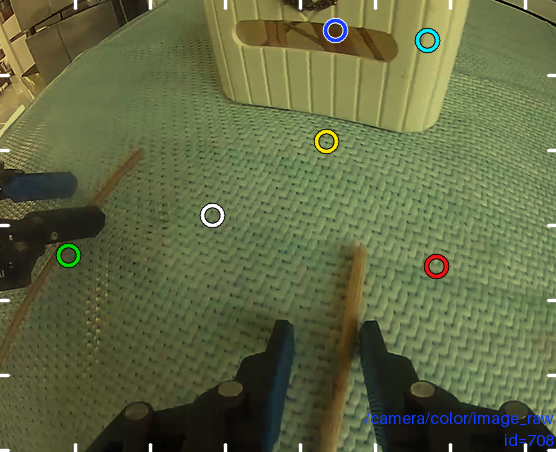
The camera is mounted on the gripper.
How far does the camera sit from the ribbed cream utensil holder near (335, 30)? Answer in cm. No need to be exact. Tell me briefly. Estimated at 14 cm.
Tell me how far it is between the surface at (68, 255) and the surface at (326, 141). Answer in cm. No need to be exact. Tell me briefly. Approximately 17 cm.
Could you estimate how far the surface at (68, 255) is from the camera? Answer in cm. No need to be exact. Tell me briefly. I'd say 17 cm.
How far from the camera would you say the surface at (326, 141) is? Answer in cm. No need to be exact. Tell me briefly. Depth: 18 cm.
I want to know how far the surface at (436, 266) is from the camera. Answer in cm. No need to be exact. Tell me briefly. Maybe 13 cm.
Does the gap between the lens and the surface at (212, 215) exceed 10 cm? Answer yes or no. Yes.
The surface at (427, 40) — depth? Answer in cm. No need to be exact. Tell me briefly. Approximately 12 cm.
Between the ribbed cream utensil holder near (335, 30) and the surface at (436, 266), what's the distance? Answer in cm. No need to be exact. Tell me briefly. Approximately 13 cm.
